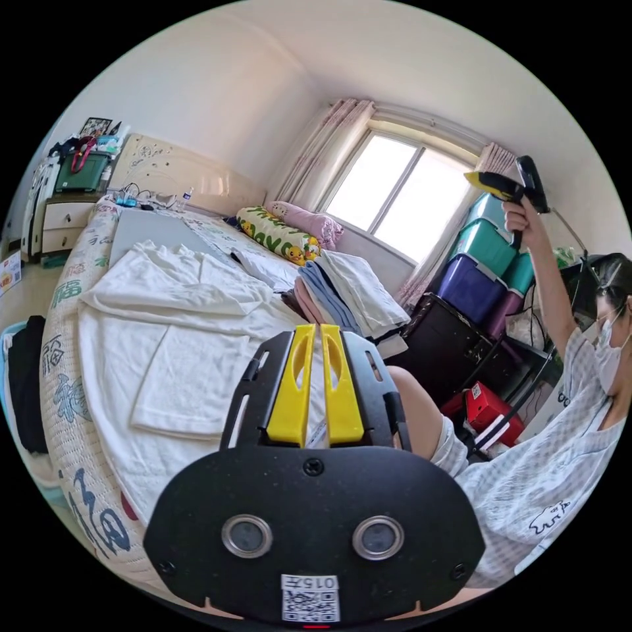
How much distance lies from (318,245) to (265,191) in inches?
53.77

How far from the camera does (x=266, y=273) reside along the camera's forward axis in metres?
0.702

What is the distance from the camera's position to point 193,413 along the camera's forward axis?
16.2 centimetres

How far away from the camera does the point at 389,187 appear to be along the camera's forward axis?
1606mm

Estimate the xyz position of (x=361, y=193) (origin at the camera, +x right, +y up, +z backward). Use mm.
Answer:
(495, 1453, -1757)

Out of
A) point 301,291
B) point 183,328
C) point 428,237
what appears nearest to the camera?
point 183,328

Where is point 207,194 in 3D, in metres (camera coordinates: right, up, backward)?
(-1.155, 1.336, -1.454)

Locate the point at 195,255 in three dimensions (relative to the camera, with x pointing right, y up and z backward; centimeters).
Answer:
(-40.0, 21.6, -50.3)

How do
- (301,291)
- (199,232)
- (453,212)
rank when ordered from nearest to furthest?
(301,291) < (199,232) < (453,212)

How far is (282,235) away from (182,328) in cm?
125.6

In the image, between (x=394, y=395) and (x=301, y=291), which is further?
(x=301, y=291)

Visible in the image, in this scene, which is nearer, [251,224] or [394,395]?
[394,395]

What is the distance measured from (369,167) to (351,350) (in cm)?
246.2

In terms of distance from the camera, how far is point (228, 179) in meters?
1.527

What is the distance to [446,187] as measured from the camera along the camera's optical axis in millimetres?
1316

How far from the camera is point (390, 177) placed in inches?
62.16

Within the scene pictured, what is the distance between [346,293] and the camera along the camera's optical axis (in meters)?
0.521

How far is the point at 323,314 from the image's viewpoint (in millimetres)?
526

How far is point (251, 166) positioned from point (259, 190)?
340 millimetres

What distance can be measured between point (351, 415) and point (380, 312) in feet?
1.554

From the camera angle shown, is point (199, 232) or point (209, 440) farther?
point (199, 232)

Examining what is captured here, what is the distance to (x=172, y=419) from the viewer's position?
14.1 centimetres

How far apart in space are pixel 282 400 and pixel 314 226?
151.9 cm
